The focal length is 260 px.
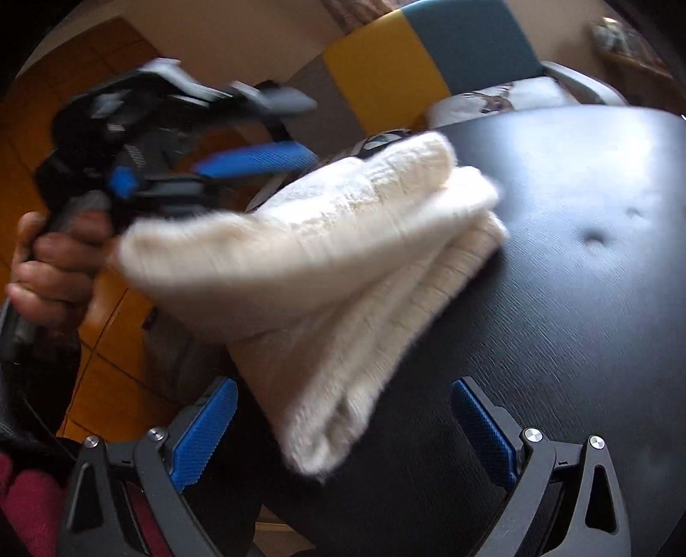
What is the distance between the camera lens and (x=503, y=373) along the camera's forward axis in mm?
113

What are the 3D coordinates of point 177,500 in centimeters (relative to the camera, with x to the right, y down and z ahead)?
(-4.0, 4.8, 4.1)

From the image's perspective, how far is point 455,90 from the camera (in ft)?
2.286

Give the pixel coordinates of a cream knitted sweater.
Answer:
(322, 266)

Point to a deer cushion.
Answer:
[506, 97]

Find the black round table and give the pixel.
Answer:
(579, 257)

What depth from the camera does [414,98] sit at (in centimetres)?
80.2

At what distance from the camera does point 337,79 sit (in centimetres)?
87.4

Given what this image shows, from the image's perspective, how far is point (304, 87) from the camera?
0.975 metres

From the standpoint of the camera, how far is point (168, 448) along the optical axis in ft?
0.198

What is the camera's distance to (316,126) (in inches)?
44.25

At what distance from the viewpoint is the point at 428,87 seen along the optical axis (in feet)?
2.425
